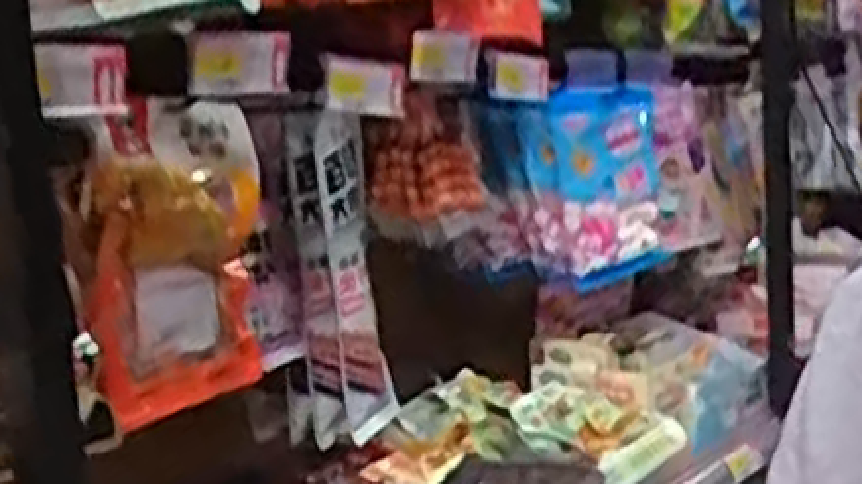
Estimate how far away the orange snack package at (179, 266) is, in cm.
95.2
